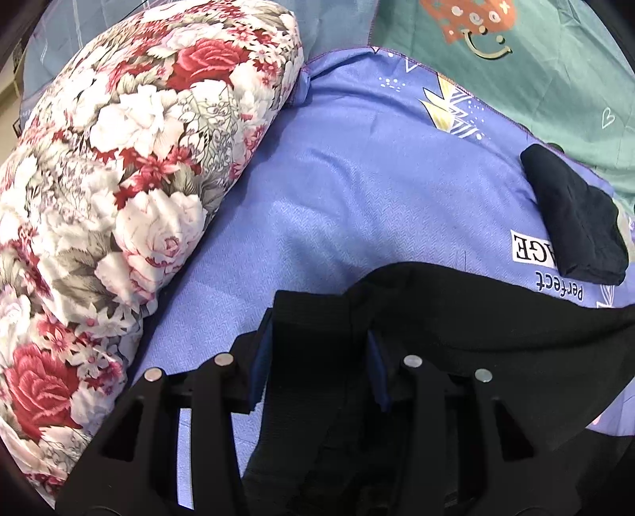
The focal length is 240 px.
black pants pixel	(476, 337)
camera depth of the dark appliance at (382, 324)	dark appliance not found
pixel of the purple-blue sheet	(337, 190)
